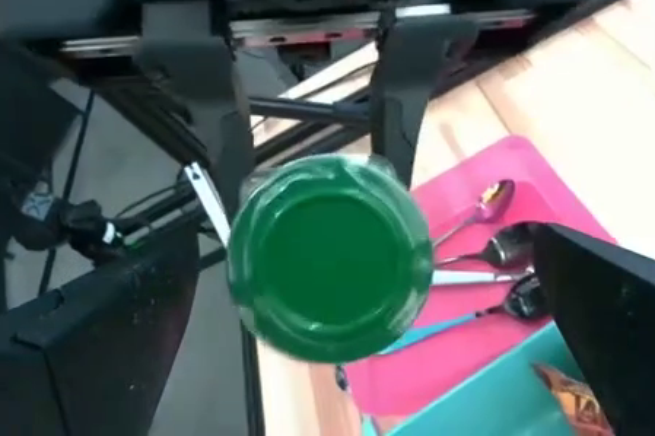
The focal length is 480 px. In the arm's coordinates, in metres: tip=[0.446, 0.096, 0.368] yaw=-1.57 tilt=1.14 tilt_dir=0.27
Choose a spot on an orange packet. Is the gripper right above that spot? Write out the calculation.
Orange packet: at (574, 394)
Where the gripper would land: (379, 252)
Error right in the picture ≈ 0.005 m
Error up in the picture ≈ 0.032 m (measured in the arm's xy plane; from this camera angle, the point appears below the landing spot)
Picture right, in the arm's axes = (cos(yaw), sin(yaw)) = (cos(-1.57), sin(-1.57)) = (0.001, -1.000)
Picture up, in the arm's axes = (-sin(yaw), cos(yaw)) = (1.000, 0.001)
Move = error right * picture right + error up * picture up = 0.005 * (0.001, -1.000) + 0.032 * (1.000, 0.001) = (0.032, -0.005) m
Target = tip + move = (0.446, 0.096) + (0.032, -0.005) = (0.478, 0.091) m
Length of the move = sqrt(0.032^2 + (-0.005)^2) = 0.032 m
Lined up (within 0.02 m)? 0.032 >= 0.02, so no
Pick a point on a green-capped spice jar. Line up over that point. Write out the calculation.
Green-capped spice jar: at (330, 245)
Where the gripper would land: (379, 252)
Error right in the picture ≈ -0.006 m
Error up in the picture ≈ -0.003 m
Picture right, in the arm's axes = (cos(yaw), sin(yaw)) = (cos(-1.57), sin(-1.57)) = (0.001, -1.000)
Picture up, in the arm's axes = (-sin(yaw), cos(yaw)) = (1.000, 0.001)
Move = error right * picture right + error up * picture up = -0.006 * (0.001, -1.000) + (-0.003) * (1.000, 0.001) = (-0.003, 0.006) m
Target = tip + move = (0.446, 0.096) + (-0.003, 0.006) = (0.443, 0.102) m
Length of the move = sqrt((-0.003)^2 + 0.006^2) = 0.007 m
Already lined up (within 0.02 m)? 0.007 < 0.02, so yes
